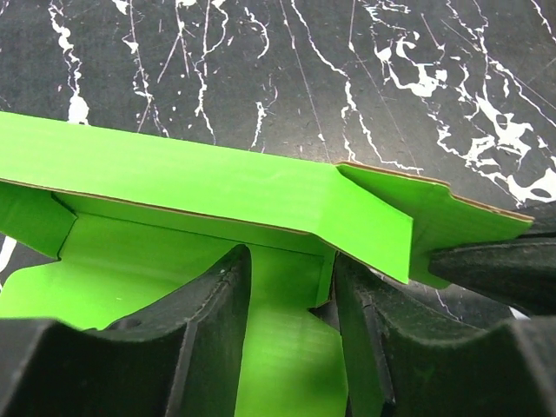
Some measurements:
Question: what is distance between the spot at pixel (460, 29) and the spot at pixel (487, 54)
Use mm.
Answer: about 23 mm

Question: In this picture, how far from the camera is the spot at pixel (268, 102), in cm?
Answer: about 20.4 cm

